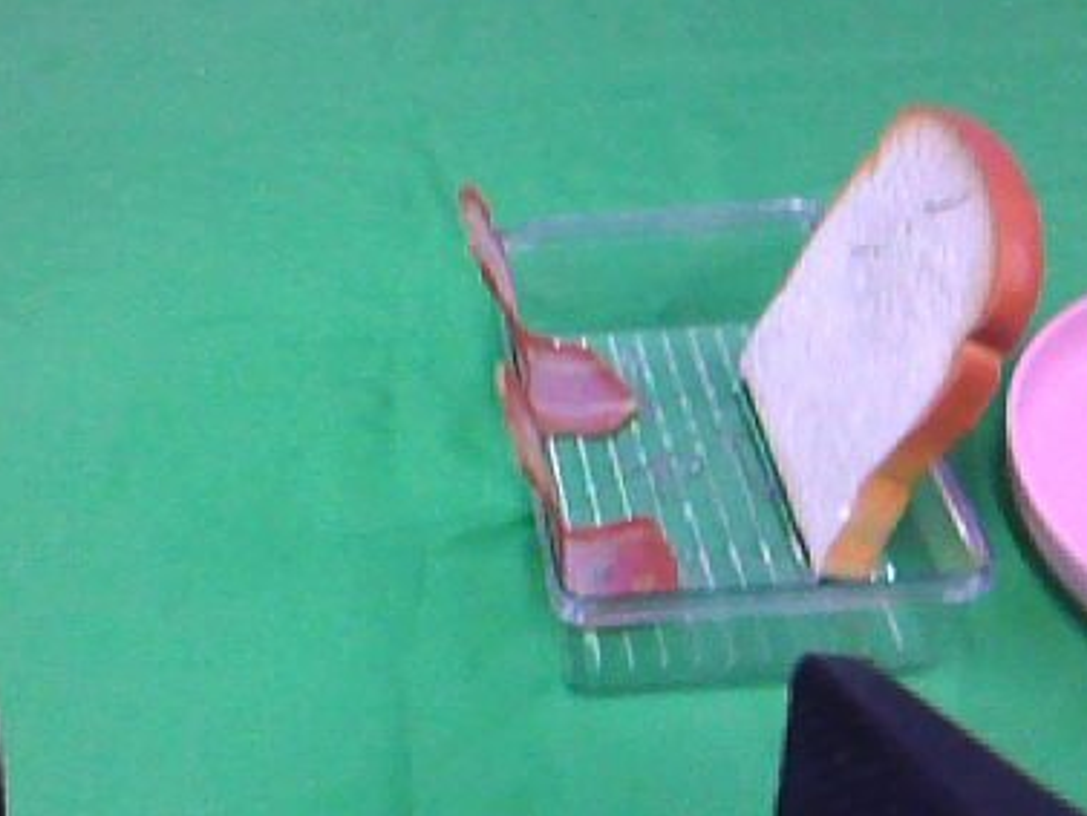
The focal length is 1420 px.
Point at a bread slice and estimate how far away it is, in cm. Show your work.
Position in the image: (872, 358)
Edge pixels: (785, 491), (1011, 153)
Size in pixels = sqrt((1011 - 785)^2 + (491 - 153)^2) = 407 px
True size: about 13.8 cm
Distance = focal length * true size / size in pixels = 1420 * 13.8 / 407 = 48.1 cm
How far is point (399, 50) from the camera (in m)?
0.754
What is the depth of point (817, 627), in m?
0.441
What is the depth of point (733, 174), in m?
0.662
